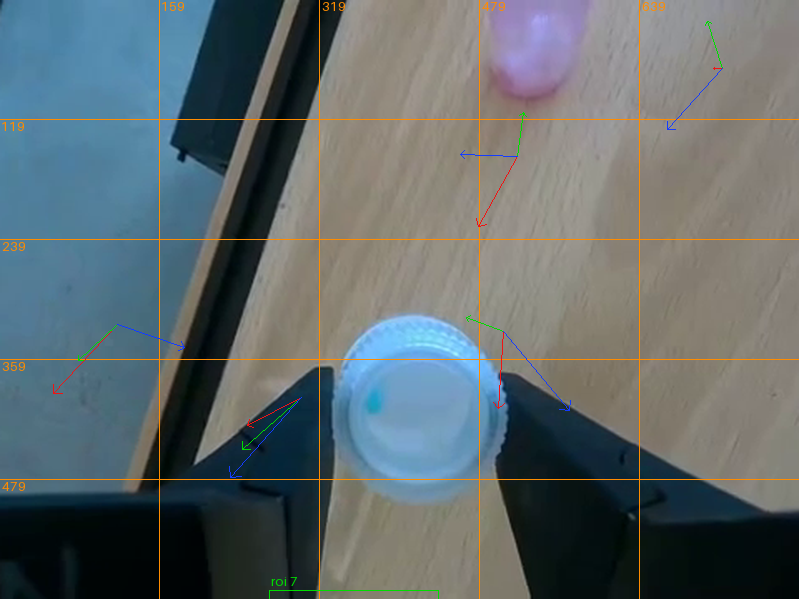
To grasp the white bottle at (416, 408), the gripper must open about 3.2 cm.
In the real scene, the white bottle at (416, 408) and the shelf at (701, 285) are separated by 9.7 cm, point to point.
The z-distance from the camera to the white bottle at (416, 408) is 9.6 cm.
